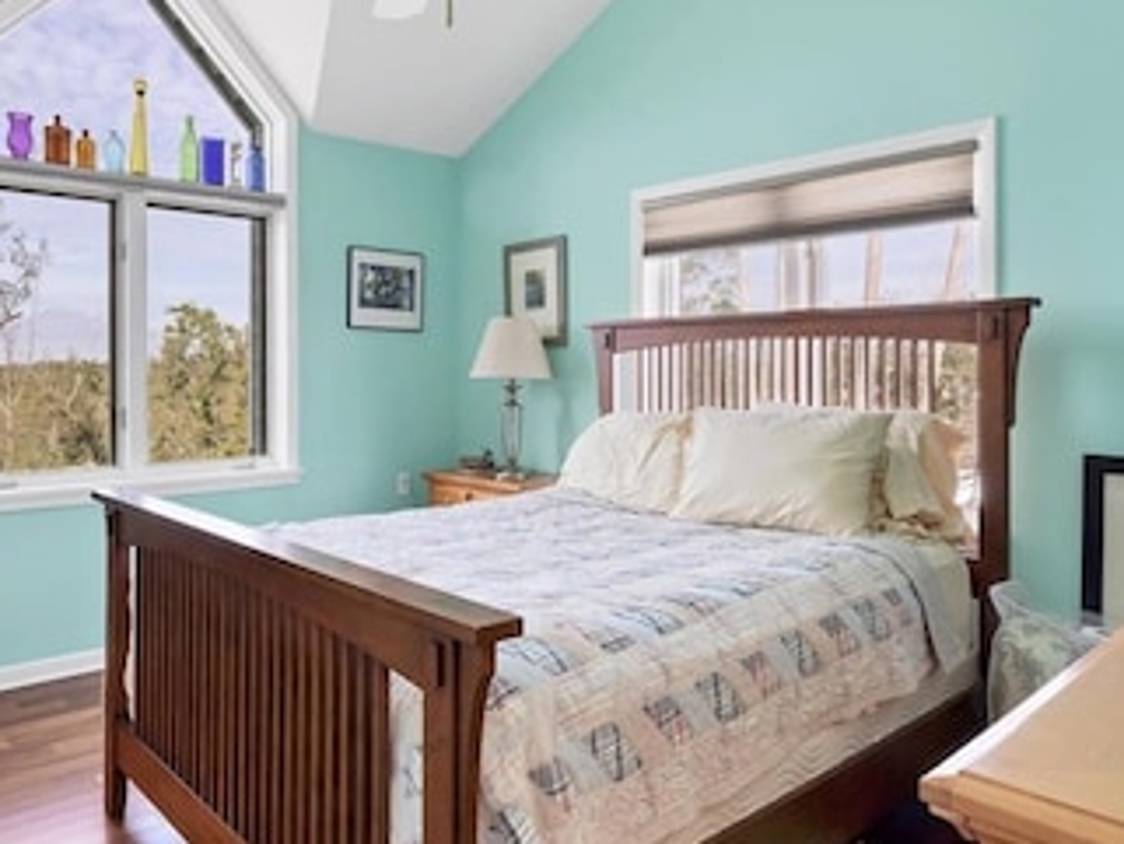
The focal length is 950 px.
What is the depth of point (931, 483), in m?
2.86
